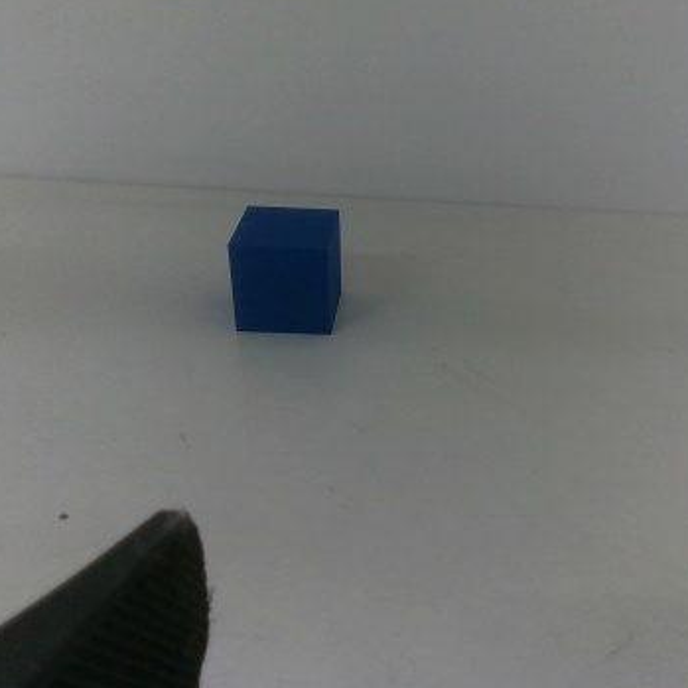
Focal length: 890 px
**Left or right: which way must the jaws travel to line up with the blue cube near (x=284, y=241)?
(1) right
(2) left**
(2) left

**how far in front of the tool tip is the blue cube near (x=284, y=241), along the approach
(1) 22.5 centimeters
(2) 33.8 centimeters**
(2) 33.8 centimeters

